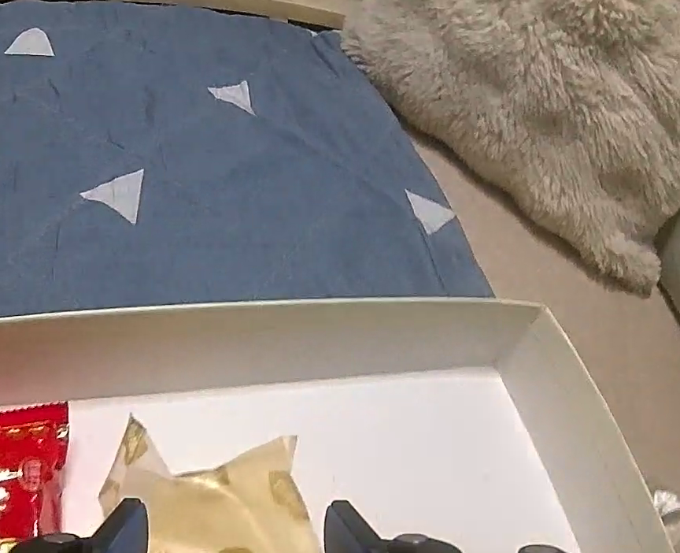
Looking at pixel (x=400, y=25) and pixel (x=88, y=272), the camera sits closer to pixel (x=88, y=272).
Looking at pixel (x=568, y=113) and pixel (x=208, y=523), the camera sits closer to pixel (x=208, y=523).
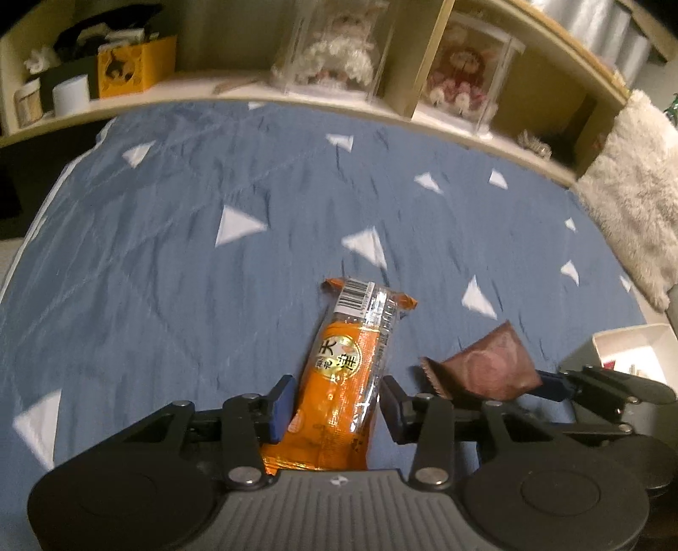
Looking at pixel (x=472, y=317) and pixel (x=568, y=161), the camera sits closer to pixel (x=472, y=317).
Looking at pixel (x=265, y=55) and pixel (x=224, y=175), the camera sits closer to pixel (x=224, y=175).
